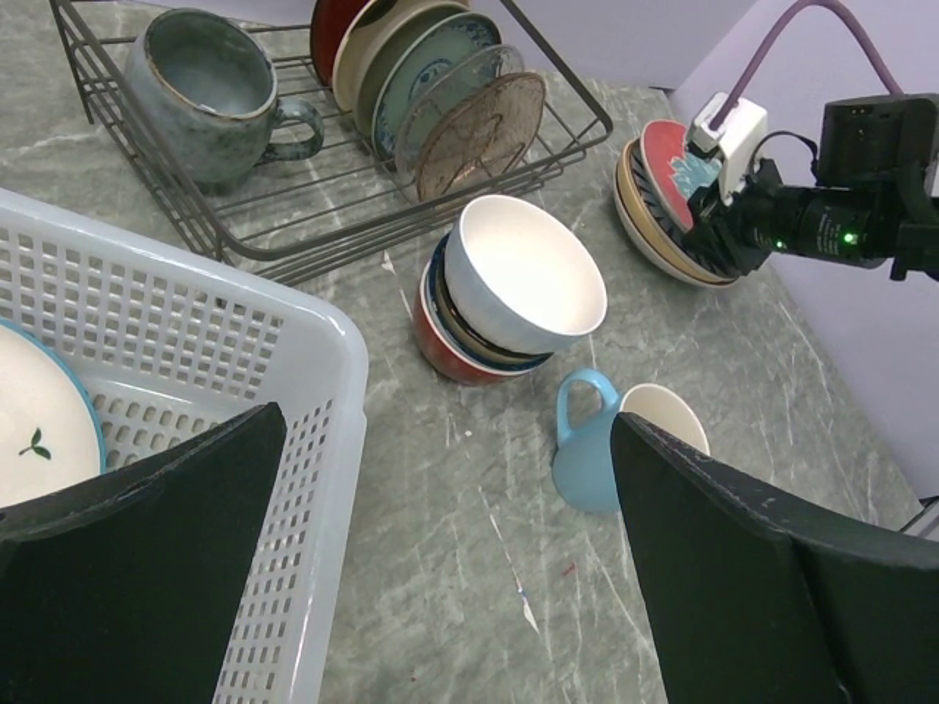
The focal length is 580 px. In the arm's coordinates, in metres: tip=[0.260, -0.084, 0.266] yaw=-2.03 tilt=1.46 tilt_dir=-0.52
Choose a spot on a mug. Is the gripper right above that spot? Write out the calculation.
Mug: at (203, 81)
Where the gripper would land: (311, 550)
Offset right in the picture ~ -0.121 m
Offset up in the picture ~ 0.305 m
Picture right, in the arm's axes = (cos(yaw), sin(yaw)) = (cos(-2.03), sin(-2.03)) = (-0.443, -0.896)
Picture up, in the arm's axes = (-sin(yaw), cos(yaw)) = (0.896, -0.443)
Move = offset right * picture right + offset up * picture up = -0.121 * (-0.443, -0.896) + 0.305 * (0.896, -0.443) = (0.327, -0.027) m
New position = tip + move = (0.260, -0.084) + (0.327, -0.027) = (0.587, -0.111) m
Length of the move = sqrt(0.327**2 + (-0.027)**2) = 0.328 m
Lined up (within 0.02 m)? 0.328 >= 0.02, so no
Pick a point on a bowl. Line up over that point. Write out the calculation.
Bowl: at (525, 286)
Where the gripper would land: (311, 550)
Offset right in the picture ~ 0.124 m
Offset up in the picture ~ 0.201 m
Picture right, in the arm's axes = (cos(yaw), sin(yaw)) = (cos(-2.03), sin(-2.03)) = (-0.443, -0.896)
Picture up, in the arm's axes = (-sin(yaw), cos(yaw)) = (0.896, -0.443)
Move = offset right * picture right + offset up * picture up = 0.124 * (-0.443, -0.896) + 0.201 * (0.896, -0.443) = (0.125, -0.200) m
New position = tip + move = (0.260, -0.084) + (0.125, -0.200) = (0.385, -0.284) m
Length of the move = sqrt(0.125**2 + (-0.200)**2) = 0.236 m
Already lined up (within 0.02 m)? 0.236 >= 0.02, so no
